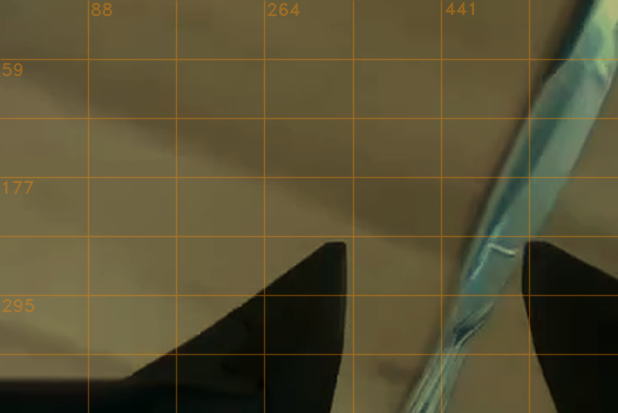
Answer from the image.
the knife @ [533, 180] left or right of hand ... right
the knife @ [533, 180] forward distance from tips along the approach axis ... 59 mm
